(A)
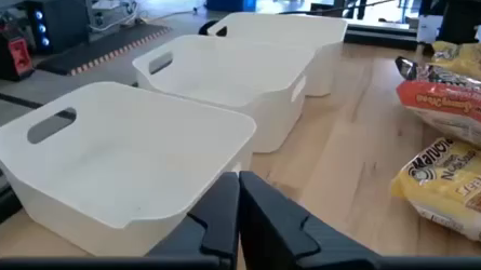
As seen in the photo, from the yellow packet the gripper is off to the left.
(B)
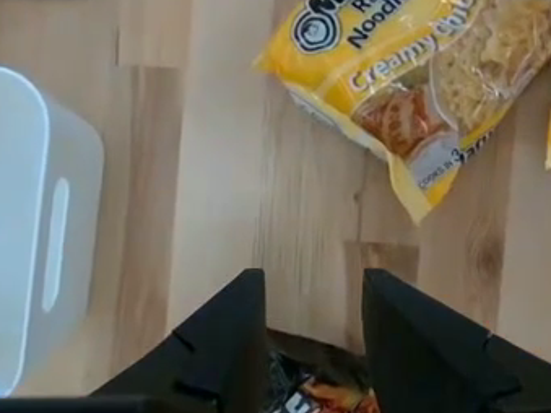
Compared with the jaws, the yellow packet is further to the right in the image.
